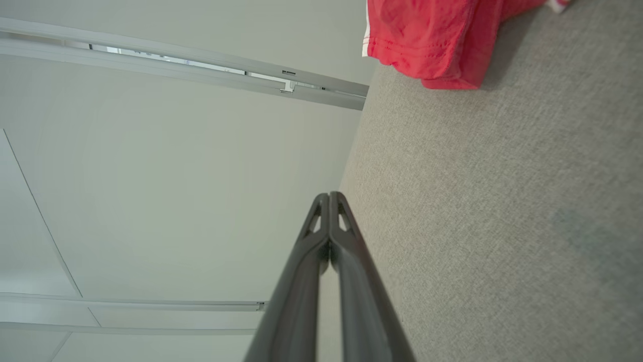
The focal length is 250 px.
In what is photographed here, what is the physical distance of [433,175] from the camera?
0.20m

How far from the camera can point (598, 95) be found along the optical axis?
0.10 m

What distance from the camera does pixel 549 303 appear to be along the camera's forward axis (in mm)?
114

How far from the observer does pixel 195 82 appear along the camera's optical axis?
61.5 centimetres

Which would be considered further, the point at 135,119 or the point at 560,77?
the point at 135,119

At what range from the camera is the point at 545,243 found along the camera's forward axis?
11.8 cm

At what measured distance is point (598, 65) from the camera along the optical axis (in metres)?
0.10

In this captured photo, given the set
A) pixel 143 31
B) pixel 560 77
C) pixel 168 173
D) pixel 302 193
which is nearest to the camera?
pixel 560 77

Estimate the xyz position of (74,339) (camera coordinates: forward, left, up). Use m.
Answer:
(1.053, 1.133, -0.719)

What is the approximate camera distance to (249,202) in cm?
83.7

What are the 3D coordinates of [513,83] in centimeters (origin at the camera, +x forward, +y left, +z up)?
(14.1, -11.1, 5.7)

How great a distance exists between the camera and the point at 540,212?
12.1cm

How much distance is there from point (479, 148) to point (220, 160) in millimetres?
707

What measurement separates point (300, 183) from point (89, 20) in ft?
2.17

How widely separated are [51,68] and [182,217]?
1.660 feet

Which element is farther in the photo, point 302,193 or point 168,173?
point 302,193

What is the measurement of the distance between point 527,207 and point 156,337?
1498mm

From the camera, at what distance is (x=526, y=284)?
0.12 metres

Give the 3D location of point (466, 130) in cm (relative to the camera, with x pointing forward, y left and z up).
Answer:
(17.1, -10.0, 3.5)

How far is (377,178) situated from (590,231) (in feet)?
0.66

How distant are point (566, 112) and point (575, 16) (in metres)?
0.05

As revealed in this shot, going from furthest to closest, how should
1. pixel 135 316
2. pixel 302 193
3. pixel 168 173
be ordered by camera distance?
1. pixel 135 316
2. pixel 302 193
3. pixel 168 173

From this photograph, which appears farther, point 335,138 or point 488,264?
point 335,138
